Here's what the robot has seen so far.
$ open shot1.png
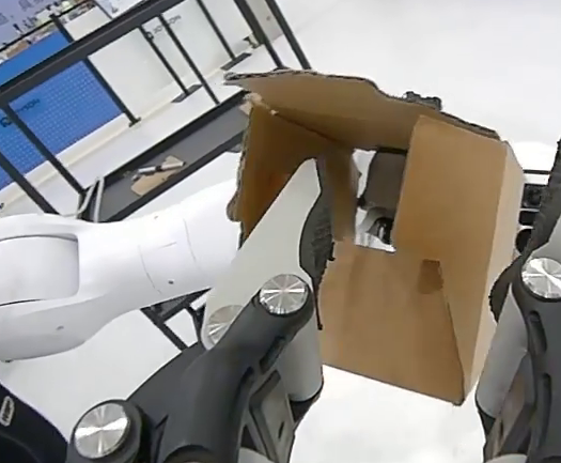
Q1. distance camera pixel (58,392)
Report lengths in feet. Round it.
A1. roughly 8 ft

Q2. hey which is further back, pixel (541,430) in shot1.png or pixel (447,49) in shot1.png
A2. pixel (447,49) in shot1.png

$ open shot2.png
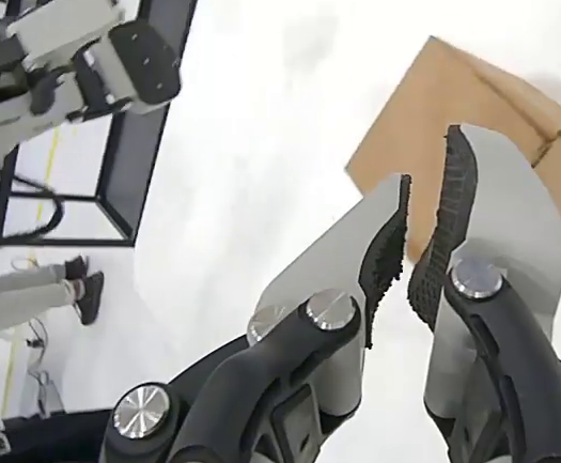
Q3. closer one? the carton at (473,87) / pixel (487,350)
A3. pixel (487,350)

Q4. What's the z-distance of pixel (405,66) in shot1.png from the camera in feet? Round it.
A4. roughly 9 ft

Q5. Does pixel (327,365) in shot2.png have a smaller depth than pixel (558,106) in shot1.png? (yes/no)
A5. yes

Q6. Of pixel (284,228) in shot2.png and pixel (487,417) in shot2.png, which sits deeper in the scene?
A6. pixel (284,228) in shot2.png

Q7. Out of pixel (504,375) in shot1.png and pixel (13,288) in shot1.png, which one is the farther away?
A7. pixel (13,288) in shot1.png

